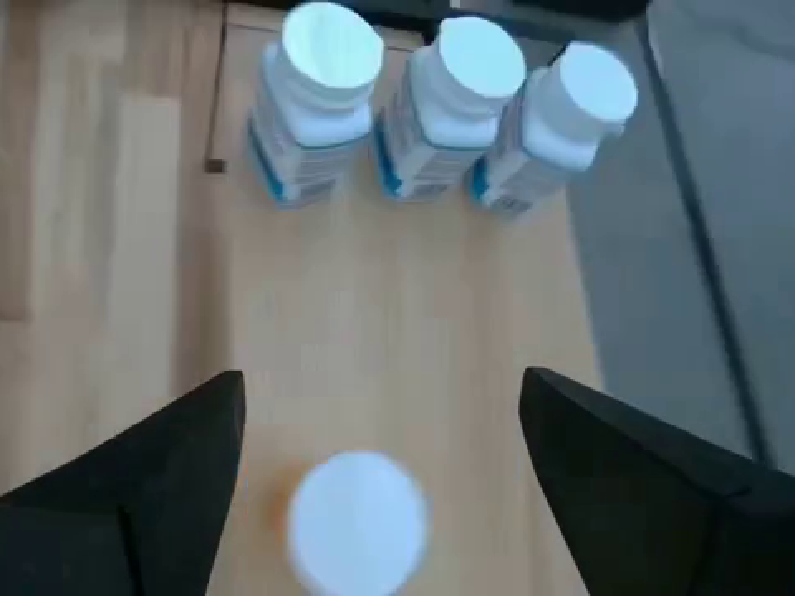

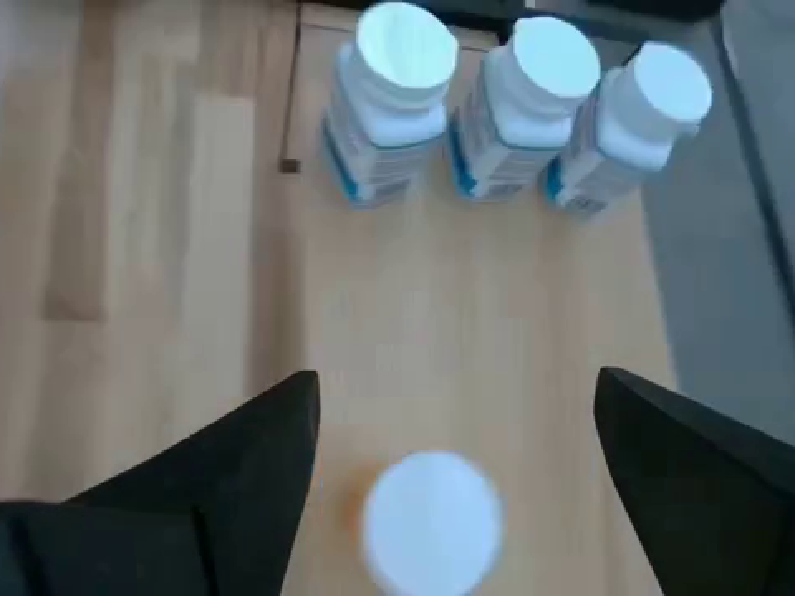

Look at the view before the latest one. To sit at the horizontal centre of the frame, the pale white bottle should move left.
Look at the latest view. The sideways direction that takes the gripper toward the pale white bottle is right.
